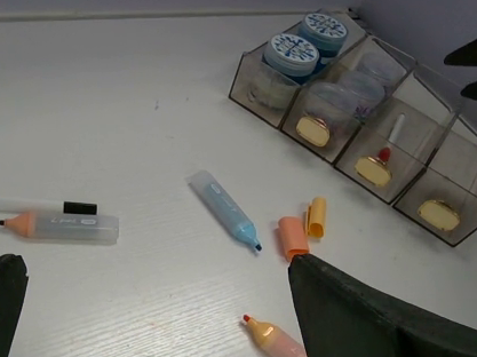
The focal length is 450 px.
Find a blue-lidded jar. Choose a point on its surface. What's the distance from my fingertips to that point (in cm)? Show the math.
Where the fingertips would meet: pixel (155, 262), depth ≈ 14.9 cm
Blue-lidded jar: pixel (324, 30), depth ≈ 57.9 cm
Ahead = object depth − fingertip depth = 57.9 − 14.9 = 43.0 cm
Right of the fingertips ≈ 20.2 cm
Down from the fingertips ≈ -25.5 cm
Distance = √(ahead² + right² + down²) = √(43.0² + 20.2² + (-25.5)²) = 53.9 cm
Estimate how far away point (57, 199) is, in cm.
41.4
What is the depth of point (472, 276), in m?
0.465
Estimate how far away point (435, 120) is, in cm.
63.2
